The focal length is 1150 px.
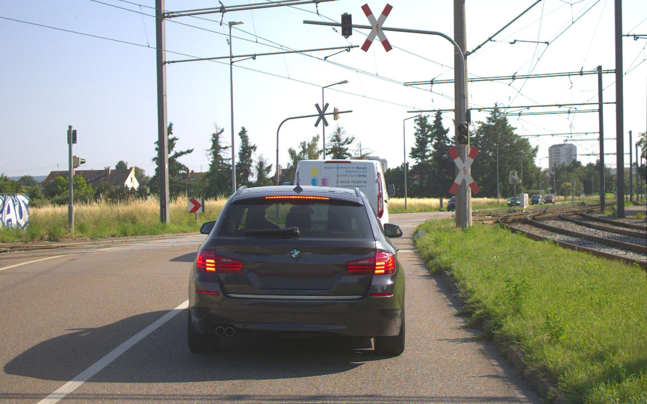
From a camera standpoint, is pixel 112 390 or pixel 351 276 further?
pixel 351 276

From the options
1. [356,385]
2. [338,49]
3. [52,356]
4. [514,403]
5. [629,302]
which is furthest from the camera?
[338,49]

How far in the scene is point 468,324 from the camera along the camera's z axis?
12473mm

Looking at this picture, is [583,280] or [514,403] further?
[583,280]

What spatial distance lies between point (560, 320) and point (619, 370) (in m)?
2.07

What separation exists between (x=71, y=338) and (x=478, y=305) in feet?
15.4

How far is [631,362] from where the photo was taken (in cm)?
802

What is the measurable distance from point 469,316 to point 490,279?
6.98ft

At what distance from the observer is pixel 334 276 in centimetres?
901

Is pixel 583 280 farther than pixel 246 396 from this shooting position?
Yes

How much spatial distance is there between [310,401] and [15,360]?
9.76ft

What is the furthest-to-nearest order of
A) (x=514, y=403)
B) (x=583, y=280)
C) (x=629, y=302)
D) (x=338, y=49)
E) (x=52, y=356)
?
(x=338, y=49)
(x=583, y=280)
(x=629, y=302)
(x=52, y=356)
(x=514, y=403)

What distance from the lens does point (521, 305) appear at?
11.3 metres

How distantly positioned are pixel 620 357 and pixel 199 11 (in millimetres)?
32629

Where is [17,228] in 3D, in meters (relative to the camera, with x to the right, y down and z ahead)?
(-8.27, 0.82, 31.41)

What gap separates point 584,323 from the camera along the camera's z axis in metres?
10.2

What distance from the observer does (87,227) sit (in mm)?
34495

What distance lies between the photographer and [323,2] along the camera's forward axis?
3747 centimetres

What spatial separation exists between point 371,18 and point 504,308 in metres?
18.9

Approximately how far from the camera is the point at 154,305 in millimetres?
13941

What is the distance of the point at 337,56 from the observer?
3702cm

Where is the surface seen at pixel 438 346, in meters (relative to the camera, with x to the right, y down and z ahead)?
(1.09, 1.38, 10.75)

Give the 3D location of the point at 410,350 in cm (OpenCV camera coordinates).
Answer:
(76, 129, 984)
